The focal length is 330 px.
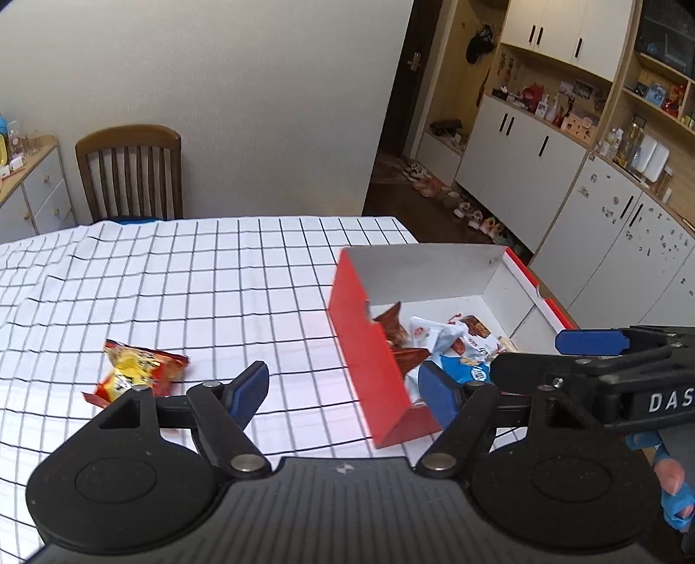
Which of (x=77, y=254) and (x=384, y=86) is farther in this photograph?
(x=384, y=86)

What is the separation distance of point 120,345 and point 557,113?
2602mm

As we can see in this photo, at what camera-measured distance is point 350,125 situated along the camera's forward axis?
3.770 ft

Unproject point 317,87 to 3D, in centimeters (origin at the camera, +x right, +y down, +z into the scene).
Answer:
(-9.2, -72.2, 100.0)

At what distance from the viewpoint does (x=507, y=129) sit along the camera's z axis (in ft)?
6.04

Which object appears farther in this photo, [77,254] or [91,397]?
[77,254]

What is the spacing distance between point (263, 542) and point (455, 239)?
226.9cm

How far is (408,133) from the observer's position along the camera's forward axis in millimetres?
2870

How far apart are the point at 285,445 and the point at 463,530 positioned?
0.968 feet

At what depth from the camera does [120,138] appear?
820 millimetres

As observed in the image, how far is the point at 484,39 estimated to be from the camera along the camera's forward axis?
2.02 meters

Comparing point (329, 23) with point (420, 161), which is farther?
point (420, 161)

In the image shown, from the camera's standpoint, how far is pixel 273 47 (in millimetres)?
843

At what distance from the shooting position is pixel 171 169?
0.91m

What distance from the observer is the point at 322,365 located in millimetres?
378

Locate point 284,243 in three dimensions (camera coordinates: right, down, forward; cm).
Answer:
(-9.9, -7.6, 53.3)

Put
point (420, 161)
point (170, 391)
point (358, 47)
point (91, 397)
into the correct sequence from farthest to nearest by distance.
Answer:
1. point (420, 161)
2. point (358, 47)
3. point (170, 391)
4. point (91, 397)

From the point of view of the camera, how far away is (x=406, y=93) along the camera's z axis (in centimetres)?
257.5

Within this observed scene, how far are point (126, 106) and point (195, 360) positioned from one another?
1002mm

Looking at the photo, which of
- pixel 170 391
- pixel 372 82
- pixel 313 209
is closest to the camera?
pixel 170 391

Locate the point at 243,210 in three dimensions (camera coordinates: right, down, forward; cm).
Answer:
(-40.9, -32.2, 125.4)

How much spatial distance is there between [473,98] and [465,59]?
40.3 cm

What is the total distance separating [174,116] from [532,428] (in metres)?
1.21
